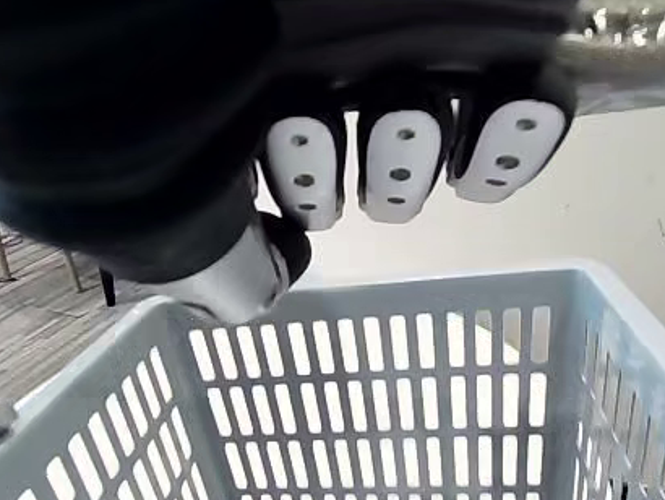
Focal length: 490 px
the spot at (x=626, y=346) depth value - 22 centimetres
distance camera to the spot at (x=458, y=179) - 12 centimetres
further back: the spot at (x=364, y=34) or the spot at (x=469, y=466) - the spot at (x=469, y=466)
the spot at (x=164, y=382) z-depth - 30 centimetres
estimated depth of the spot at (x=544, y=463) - 32 centimetres
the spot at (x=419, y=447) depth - 33 centimetres
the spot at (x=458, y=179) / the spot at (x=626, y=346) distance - 15 centimetres
